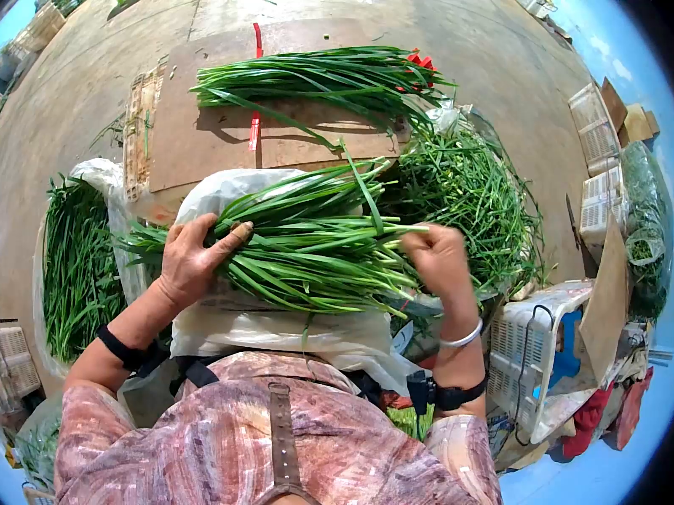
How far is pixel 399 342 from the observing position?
798 millimetres

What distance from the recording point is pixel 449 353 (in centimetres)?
30.2

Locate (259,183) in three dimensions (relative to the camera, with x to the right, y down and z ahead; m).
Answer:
(-0.111, -0.101, 0.351)

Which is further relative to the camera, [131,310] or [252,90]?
[252,90]

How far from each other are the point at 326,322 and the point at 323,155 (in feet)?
0.86

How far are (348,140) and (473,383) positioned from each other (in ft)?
1.36

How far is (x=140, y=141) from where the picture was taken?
37.9 cm

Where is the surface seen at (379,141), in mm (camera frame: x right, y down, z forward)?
(78, -193, 418)

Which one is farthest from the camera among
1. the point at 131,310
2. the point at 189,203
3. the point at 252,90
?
the point at 252,90

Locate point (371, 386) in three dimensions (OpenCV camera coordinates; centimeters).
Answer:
(6.2, 22.1, 38.6)

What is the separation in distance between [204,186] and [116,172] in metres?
0.34

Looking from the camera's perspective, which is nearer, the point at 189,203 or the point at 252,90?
the point at 189,203

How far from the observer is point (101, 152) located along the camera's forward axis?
0.71 metres

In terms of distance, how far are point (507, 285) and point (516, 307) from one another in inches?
9.48

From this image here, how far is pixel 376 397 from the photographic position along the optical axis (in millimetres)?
395

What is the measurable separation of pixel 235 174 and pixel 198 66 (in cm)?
32.9

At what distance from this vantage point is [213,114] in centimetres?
38.9

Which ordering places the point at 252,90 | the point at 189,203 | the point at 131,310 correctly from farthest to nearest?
the point at 252,90 > the point at 189,203 > the point at 131,310

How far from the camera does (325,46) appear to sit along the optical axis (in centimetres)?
42.2

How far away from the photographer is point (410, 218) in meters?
0.57

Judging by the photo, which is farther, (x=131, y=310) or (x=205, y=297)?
(x=205, y=297)

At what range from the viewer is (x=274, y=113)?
15.33 inches

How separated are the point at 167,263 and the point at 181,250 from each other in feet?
0.10
